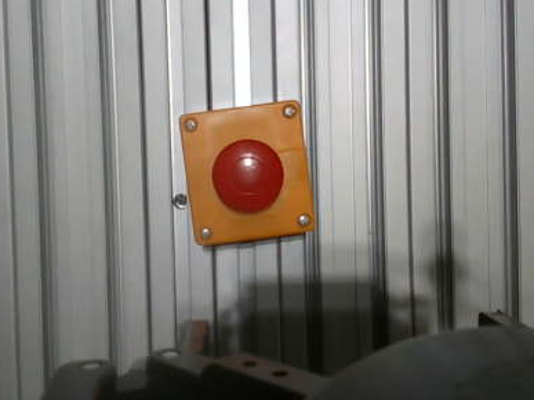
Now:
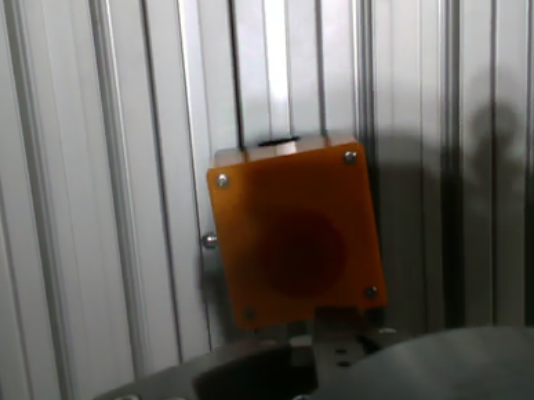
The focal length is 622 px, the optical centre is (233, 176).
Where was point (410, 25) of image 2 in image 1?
[344, 30]
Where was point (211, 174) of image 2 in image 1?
[182, 121]
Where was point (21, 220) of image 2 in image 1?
[31, 185]
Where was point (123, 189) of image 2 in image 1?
[116, 160]
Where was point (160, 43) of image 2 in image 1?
[150, 42]
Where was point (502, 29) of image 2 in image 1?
[416, 34]
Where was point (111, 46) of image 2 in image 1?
[111, 44]
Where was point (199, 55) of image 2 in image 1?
[180, 52]
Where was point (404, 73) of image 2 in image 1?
[342, 68]
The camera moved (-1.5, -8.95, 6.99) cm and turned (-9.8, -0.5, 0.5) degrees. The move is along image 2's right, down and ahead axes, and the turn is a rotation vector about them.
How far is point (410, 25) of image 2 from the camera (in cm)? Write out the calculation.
Same point in image 1: (344, 30)
Lens distortion: small
With the camera's turn undone = (344, 30) rotated by (9.8, 0.5, -0.5) degrees = (354, -90)
Parallax in y = -90 - 25 = -115 px
Pixels from centre = -90 - 176 = -266 px
Depth = (focal length * move down - pixels from centre * move ahead) / parallax = (622 * (-8.95) - (-266) * 6.99) / (-115) = (-5566.9 - (-1859.34)) / (-115) = -3707.56 / (-115) = 32.2 cm
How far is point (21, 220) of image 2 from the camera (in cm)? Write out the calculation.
Same point in image 1: (31, 185)
Lens distortion: small
With the camera's turn undone = (31, 185) rotated by (9.8, 0.5, -0.5) degrees = (34, 80)
Parallax in y = 80 - 220 = -140 px
Pixels from centre = 80 - 176 = -96 px
Depth = (focal length * move down - pixels from centre * move ahead) / parallax = (622 * (-8.95) - (-96) * 6.99) / (-140) = (-5566.9 - (-671.04)) / (-140) = -4895.86 / (-140) = 35.0 cm
